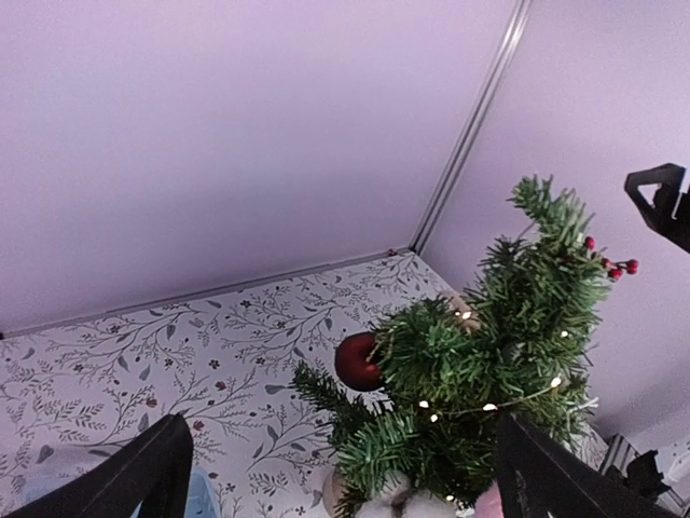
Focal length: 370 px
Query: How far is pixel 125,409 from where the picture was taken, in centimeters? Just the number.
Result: 41.1
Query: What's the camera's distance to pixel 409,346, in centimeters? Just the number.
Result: 22.3
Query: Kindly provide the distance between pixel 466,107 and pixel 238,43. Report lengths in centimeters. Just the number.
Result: 56.0
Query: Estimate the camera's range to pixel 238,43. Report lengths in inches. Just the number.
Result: 16.3
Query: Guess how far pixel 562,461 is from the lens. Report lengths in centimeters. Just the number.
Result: 6.3
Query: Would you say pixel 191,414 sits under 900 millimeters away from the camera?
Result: yes
